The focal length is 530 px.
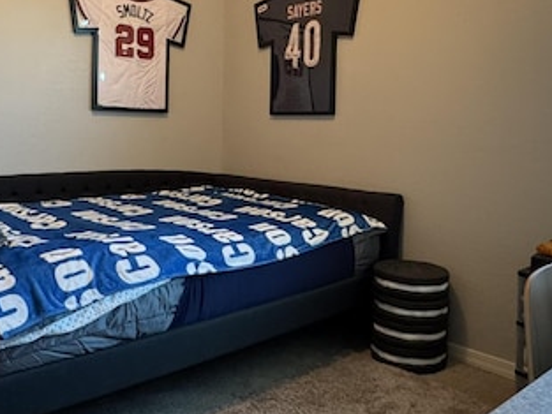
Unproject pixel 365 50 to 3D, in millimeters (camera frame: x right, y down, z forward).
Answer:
(513, -908, 2938)

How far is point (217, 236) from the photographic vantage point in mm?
2204

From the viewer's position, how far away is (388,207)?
2.83 m

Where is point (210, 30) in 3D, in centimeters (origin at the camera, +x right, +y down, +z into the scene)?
(-49, -131, 374)

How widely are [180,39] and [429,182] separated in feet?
6.42

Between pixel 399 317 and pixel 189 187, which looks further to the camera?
pixel 189 187

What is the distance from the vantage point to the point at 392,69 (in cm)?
283

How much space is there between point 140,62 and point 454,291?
233cm

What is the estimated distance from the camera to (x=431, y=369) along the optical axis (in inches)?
102

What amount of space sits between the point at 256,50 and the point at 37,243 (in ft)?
7.32

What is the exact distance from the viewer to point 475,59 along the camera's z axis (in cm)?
251

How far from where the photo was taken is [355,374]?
253 centimetres

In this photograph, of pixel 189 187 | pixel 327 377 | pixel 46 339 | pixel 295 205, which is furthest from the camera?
pixel 189 187

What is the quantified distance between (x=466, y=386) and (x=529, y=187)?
0.93 m

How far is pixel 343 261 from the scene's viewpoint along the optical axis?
2.66 meters

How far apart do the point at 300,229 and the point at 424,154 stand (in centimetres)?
81

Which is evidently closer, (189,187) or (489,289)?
(489,289)

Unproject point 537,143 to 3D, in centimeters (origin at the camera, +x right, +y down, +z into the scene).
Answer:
(117, -30, 238)

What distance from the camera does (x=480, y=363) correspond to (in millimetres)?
2696

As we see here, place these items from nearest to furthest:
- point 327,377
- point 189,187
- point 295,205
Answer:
point 327,377 → point 295,205 → point 189,187

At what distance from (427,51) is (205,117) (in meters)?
1.74

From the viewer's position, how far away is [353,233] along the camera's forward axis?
269cm
